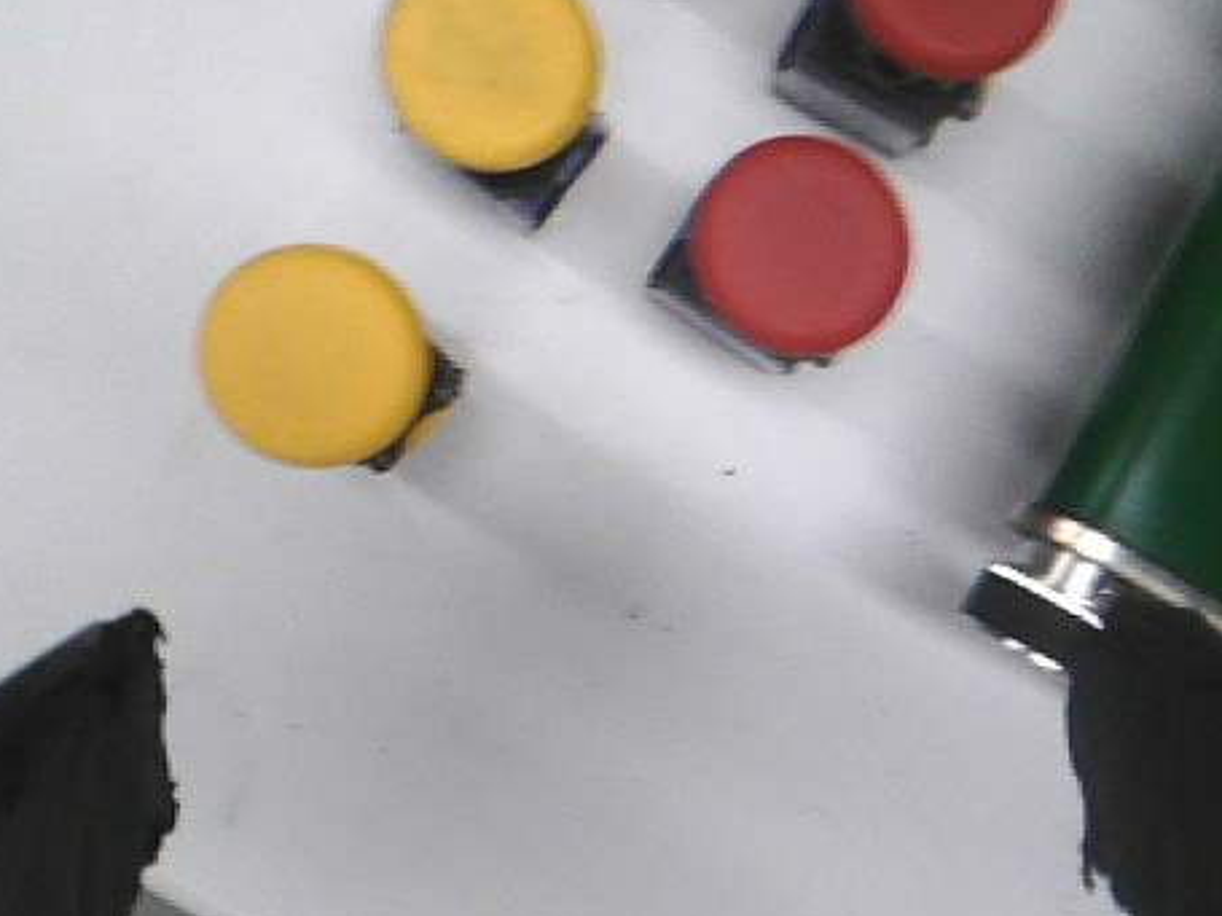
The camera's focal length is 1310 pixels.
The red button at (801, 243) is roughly 3.8 cm across.
